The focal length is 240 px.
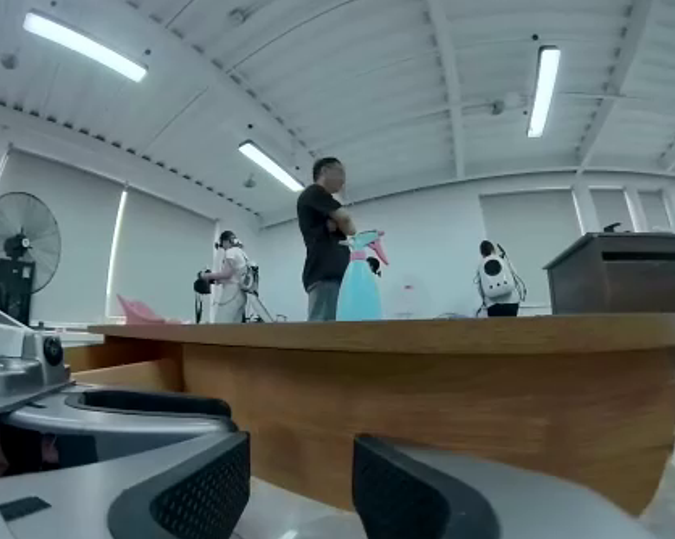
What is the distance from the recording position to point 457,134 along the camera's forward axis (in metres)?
2.706

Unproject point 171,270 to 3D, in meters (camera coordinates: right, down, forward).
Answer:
(-2.554, -0.070, 3.287)

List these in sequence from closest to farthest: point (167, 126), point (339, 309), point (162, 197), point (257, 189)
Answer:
point (339, 309)
point (167, 126)
point (162, 197)
point (257, 189)

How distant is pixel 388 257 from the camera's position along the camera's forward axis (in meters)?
3.799

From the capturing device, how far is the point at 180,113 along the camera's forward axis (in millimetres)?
2281

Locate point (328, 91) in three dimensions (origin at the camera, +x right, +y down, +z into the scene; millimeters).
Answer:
(-46, -1876, 2350)

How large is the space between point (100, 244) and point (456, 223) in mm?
4961

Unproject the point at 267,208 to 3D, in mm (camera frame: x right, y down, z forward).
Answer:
(-1354, -1223, 4678)

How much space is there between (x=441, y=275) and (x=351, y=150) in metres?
2.121

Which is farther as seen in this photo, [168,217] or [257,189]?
[257,189]

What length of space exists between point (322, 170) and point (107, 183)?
321.3 cm

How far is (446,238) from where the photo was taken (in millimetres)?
3548

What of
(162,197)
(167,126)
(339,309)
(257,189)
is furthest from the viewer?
(257,189)

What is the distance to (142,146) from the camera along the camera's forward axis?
2.566 m

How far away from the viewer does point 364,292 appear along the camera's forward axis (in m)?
0.413

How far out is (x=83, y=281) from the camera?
2.092 metres

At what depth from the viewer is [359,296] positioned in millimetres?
410

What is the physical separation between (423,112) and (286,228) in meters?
3.063

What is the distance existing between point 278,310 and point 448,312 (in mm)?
2879

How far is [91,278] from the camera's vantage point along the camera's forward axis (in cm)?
219.5

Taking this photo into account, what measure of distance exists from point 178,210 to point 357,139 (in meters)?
2.936

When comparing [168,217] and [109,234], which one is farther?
[168,217]

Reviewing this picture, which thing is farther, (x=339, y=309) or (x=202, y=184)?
(x=202, y=184)
